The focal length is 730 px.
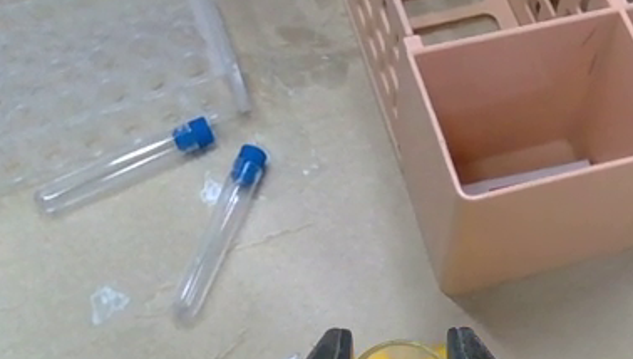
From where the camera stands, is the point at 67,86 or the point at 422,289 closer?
the point at 422,289

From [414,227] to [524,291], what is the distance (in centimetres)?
5.7

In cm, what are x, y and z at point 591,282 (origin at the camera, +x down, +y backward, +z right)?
(4.5, -30.5, 12.1)

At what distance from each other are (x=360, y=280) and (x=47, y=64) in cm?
19.6

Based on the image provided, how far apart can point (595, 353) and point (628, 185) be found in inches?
3.18

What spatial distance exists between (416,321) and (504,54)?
0.378 ft

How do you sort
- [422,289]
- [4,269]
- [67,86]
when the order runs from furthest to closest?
[67,86] > [4,269] > [422,289]

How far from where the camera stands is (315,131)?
1.171 feet

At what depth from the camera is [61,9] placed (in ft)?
1.337

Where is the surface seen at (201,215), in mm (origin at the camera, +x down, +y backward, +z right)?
(17, -340, -51)

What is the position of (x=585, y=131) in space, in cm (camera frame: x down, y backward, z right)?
(-2.1, -31.7, 12.0)

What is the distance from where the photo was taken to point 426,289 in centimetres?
31.2

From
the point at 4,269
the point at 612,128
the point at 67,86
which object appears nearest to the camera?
the point at 612,128

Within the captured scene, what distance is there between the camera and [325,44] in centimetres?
38.1

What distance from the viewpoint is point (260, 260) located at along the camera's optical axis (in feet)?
1.071

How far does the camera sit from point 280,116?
36.3 centimetres

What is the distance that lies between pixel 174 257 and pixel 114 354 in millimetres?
49

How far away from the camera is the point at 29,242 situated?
342 millimetres

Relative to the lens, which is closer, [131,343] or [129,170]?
[131,343]

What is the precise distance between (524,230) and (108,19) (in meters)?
0.249

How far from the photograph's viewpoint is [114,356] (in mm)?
311

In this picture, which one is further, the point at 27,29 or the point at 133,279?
the point at 27,29

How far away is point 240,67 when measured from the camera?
0.379 metres
